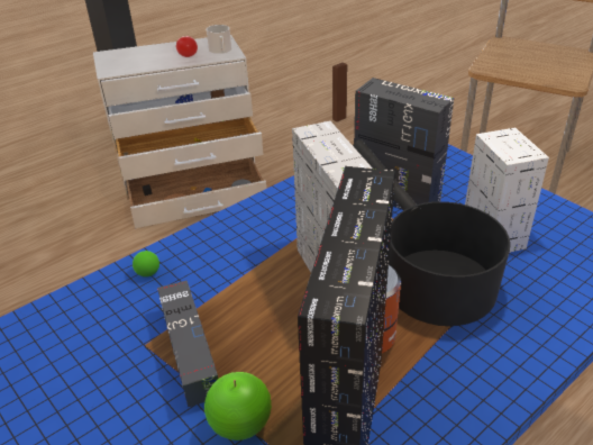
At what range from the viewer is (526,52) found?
2.474 metres

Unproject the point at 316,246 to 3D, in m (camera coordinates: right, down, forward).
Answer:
(0.029, 0.035, 0.896)

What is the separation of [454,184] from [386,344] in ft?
1.430

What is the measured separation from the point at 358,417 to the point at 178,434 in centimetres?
29.4

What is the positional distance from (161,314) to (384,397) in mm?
342

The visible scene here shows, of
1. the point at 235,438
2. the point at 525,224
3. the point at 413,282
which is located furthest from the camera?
the point at 525,224

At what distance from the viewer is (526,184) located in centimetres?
90.3

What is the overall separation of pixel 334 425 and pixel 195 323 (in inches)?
12.70

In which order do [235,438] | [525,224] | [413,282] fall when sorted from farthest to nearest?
[525,224], [413,282], [235,438]

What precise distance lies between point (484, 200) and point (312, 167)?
0.303 metres

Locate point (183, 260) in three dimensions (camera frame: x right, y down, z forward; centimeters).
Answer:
(-17.8, 6.0, 99.6)

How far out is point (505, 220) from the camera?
93.6cm

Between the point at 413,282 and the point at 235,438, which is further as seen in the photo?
the point at 413,282

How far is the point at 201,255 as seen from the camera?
100.3cm

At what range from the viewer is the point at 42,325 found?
894mm

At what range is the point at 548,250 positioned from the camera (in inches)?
38.70

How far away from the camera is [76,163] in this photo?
9.115ft

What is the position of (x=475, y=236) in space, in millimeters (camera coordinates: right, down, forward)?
(273, 21, 938)

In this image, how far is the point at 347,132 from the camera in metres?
2.933

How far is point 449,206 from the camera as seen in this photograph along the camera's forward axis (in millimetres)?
933

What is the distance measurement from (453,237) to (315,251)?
225 millimetres

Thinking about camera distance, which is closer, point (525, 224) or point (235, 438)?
point (235, 438)
